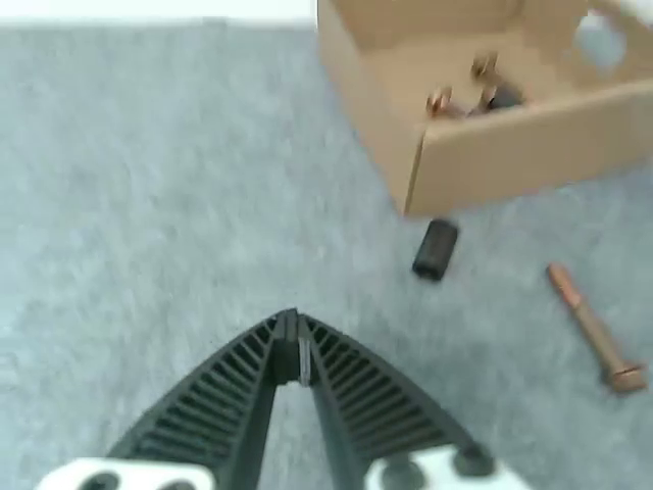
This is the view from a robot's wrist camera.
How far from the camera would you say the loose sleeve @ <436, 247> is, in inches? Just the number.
10.1

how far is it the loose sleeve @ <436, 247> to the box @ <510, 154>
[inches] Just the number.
2.7

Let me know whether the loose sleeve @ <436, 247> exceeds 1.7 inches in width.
no

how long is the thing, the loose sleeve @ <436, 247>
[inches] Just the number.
1.5

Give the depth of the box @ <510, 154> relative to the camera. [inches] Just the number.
10.3

